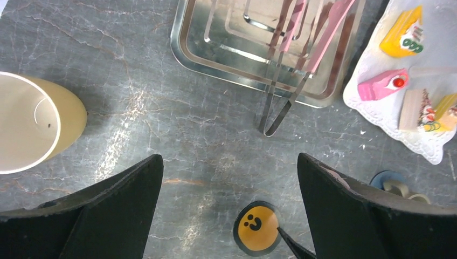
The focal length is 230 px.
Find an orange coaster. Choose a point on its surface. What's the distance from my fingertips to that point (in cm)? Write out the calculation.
Where the fingertips would meet: at (229, 159), depth ~ 14.9 cm
Orange coaster: at (256, 234), depth ~ 36.3 cm
Forward = object depth - fingertip depth = 36.3 - 14.9 = 21.4 cm
Right of the fingertips ~ 4.0 cm
Down from the fingertips ~ 14.4 cm
Straight-line distance = sqrt(forward**2 + right**2 + down**2) = sqrt(21.4**2 + 4.0**2 + 14.4**2) = 26.1 cm
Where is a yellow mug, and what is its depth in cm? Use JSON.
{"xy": [43, 114], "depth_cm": 26.7}
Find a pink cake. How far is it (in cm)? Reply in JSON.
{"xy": [378, 87], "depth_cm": 34.1}
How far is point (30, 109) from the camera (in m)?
0.261
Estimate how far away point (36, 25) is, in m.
0.261
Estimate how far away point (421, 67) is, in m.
0.396
